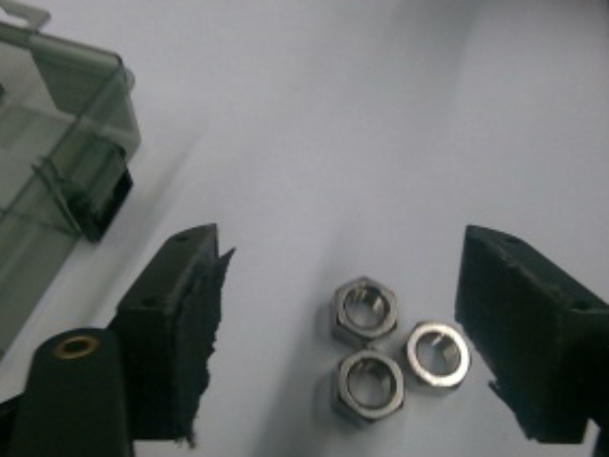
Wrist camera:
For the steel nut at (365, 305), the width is 2 cm.
